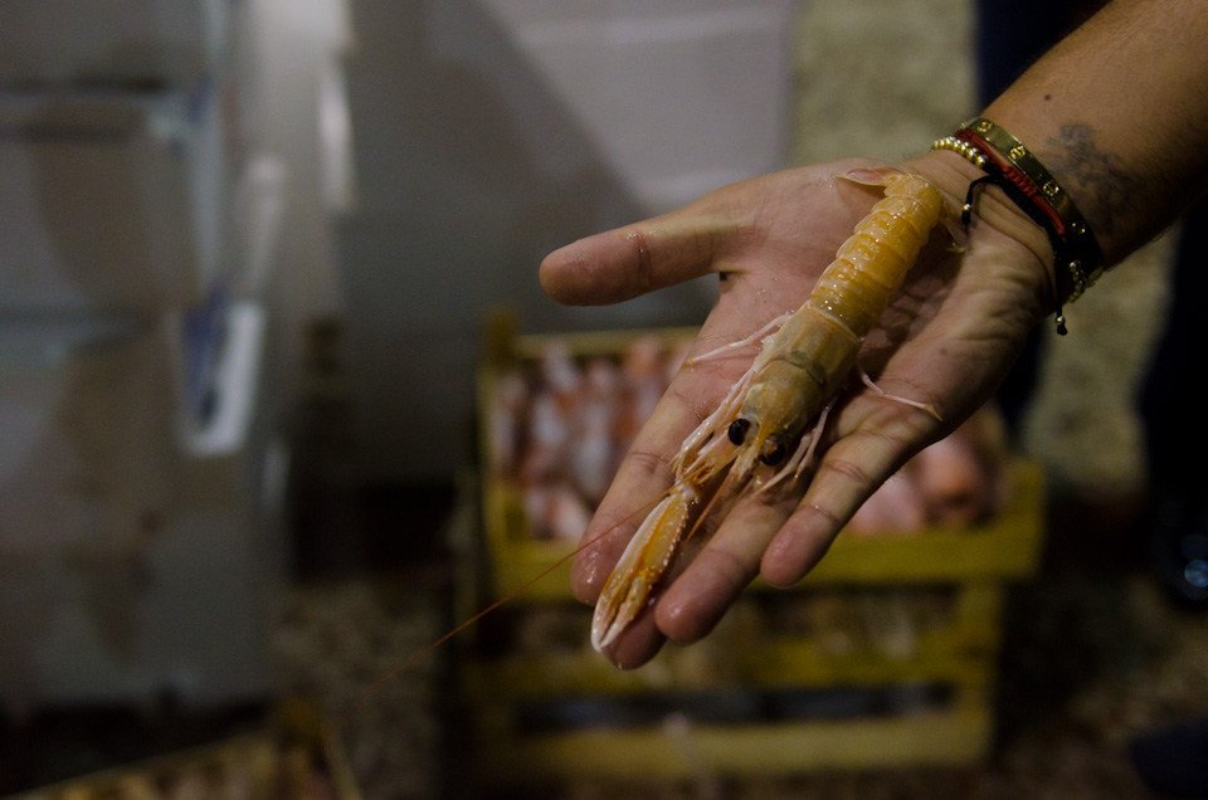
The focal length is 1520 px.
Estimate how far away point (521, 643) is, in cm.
66.2
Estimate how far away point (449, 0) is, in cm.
70.5
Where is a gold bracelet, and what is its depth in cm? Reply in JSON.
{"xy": [1056, 200], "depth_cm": 47.4}
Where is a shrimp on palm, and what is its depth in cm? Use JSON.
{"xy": [780, 391], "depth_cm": 46.6}
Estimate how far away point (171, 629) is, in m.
0.686
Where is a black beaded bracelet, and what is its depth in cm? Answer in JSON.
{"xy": [1033, 203], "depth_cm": 47.6}
